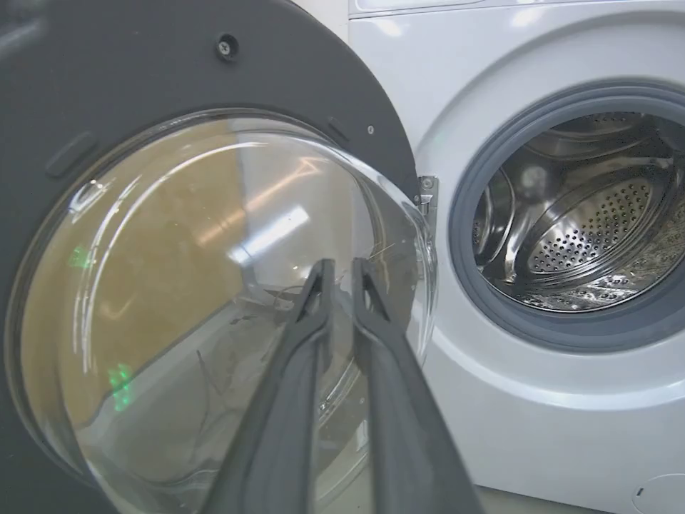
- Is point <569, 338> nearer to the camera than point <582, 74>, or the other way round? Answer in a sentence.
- Point <582, 74> is in front.
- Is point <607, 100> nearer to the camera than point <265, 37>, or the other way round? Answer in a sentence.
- Point <265, 37> is in front.
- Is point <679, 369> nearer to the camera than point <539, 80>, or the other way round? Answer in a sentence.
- Point <539, 80> is in front.
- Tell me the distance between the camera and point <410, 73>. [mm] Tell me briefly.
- 386 millimetres or so.
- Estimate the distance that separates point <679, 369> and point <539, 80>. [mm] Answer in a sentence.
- I'd say 407 millimetres.
